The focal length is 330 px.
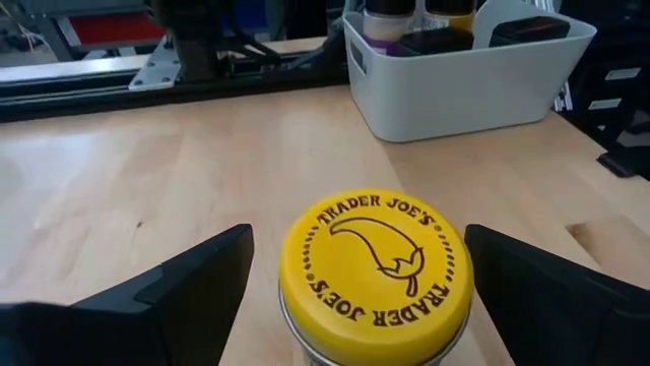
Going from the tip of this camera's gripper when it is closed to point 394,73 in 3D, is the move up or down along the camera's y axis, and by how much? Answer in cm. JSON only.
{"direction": "up", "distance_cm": 10.5}

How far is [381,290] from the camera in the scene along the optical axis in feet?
0.245

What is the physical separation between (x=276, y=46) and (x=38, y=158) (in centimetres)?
33.0

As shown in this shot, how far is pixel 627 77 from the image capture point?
431mm

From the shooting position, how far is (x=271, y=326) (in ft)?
0.585

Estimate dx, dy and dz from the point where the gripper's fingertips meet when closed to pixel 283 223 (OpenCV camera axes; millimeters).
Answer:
(-41, 7, 124)

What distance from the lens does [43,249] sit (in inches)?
8.89

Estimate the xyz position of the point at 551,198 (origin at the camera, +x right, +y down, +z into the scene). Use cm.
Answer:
(16.5, 0.9, 24.0)

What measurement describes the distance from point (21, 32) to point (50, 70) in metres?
3.900

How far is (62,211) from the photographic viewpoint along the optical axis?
0.254 metres

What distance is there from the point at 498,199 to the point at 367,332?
210mm

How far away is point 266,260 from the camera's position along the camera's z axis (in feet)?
0.693

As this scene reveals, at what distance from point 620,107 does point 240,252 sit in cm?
58.6

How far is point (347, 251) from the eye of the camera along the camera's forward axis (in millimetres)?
82

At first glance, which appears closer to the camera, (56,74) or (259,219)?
(259,219)

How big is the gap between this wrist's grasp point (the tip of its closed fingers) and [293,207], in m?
0.140

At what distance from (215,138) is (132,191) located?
0.292 feet

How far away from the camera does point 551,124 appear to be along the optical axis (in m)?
0.311

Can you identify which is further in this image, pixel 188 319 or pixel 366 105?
pixel 366 105

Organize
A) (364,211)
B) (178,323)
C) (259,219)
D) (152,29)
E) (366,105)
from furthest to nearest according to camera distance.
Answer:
1. (152,29)
2. (366,105)
3. (259,219)
4. (364,211)
5. (178,323)

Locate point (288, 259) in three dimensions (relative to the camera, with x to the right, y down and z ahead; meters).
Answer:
(-0.010, 0.018, 0.081)

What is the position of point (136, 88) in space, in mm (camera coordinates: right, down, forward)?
(-211, -108, 361)

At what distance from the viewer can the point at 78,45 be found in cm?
179.9

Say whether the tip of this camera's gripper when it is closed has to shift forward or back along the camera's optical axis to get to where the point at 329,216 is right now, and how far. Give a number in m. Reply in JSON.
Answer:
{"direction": "back", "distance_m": 0.020}

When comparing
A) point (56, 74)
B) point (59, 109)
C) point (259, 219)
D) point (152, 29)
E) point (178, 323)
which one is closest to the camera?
point (178, 323)

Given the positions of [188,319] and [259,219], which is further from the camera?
[259,219]
